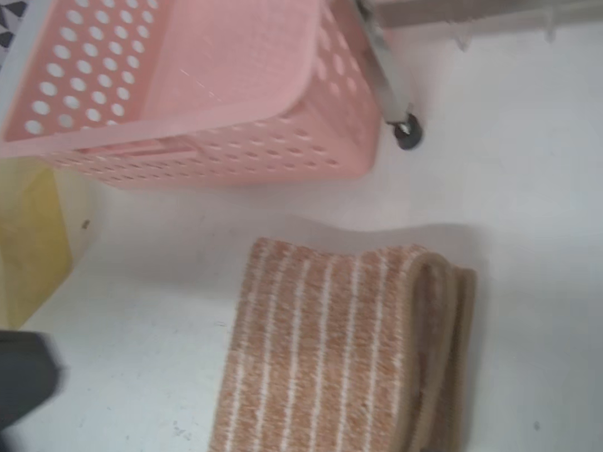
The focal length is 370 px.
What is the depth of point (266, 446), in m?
0.18
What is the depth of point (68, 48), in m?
0.29
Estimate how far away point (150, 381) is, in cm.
23.8
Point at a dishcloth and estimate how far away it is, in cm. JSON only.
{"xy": [344, 367], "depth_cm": 17.0}
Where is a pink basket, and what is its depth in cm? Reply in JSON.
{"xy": [192, 79], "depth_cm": 30.4}
